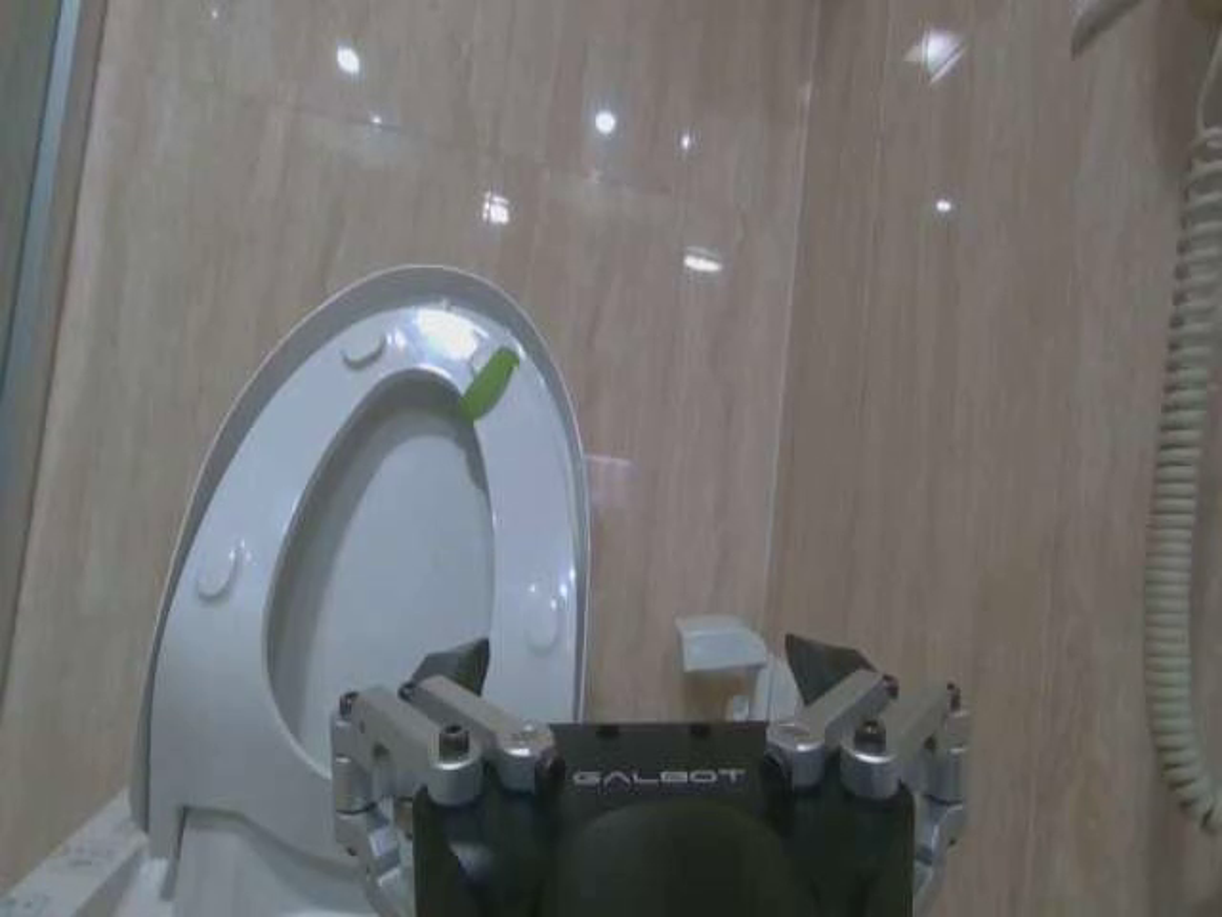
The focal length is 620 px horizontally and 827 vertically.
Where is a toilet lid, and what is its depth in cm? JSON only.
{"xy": [388, 511], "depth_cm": 64.7}
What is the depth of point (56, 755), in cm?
78.7
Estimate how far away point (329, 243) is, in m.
0.910
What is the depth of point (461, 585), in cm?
64.2
